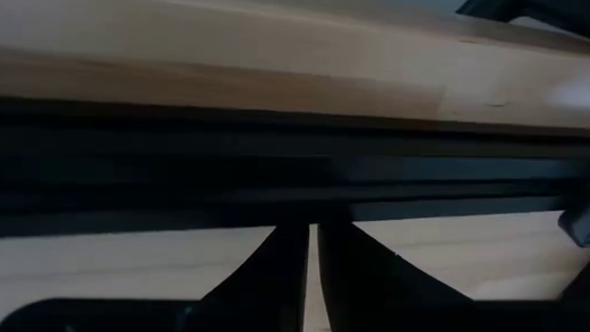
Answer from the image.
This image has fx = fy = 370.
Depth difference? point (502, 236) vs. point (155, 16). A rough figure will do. 9 cm
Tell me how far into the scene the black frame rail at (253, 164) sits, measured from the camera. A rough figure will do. 8 cm
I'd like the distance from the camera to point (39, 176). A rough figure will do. 7 cm
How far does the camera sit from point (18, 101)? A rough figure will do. 7 cm
